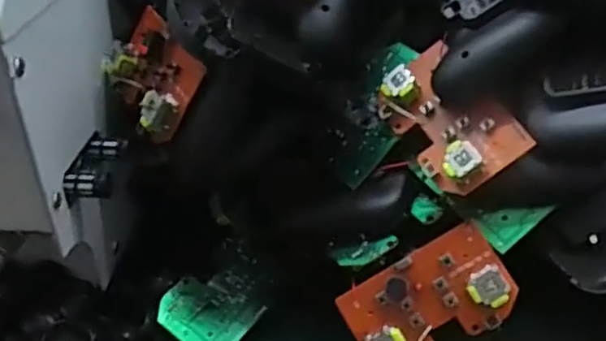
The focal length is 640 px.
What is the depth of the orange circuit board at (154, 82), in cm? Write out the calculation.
Edge pixels: (114, 42), (181, 118)
Actual span ≈ 6.1 cm
Span in pixels = sqrt((181 - 114)^2 + (118 - 42)^2) = 101 px
Distance from the camera = focal length * actual span / span in pixels = 640 * 6.1 / 101 = 38.7 cm
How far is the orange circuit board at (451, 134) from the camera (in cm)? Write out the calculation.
Edge pixels: (409, 64), (495, 175)
Actual span ≈ 8.1 cm
Span in pixels = sqrt((495 - 409)^2 + (175 - 64)^2) = 140 px
Distance from the camera = focal length * actual span / span in pixels = 640 * 8.1 / 140 = 37.0 cm
